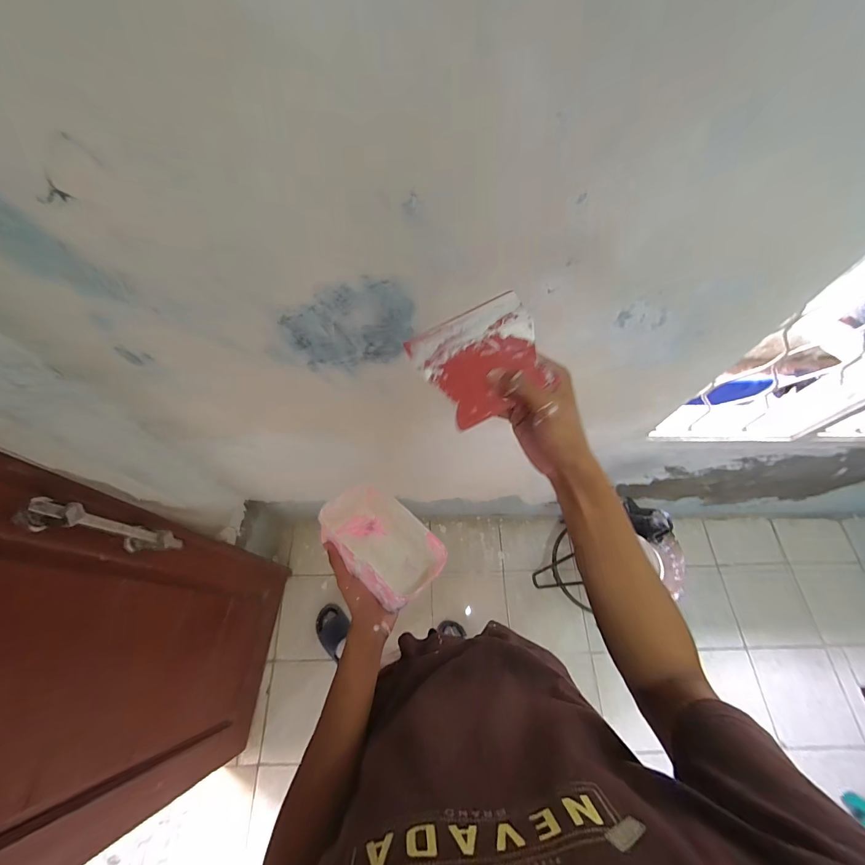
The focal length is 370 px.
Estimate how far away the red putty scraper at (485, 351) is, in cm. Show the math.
Opposite edges: (424, 378), (533, 323)
True span ≈ 11.8 cm
Span in pixels = √((533 - 424)² + (378 - 323)²) = 122 px
Depth = focal length · true span / span in pixels = 370 · 11.8 / 122 = 35.8 cm
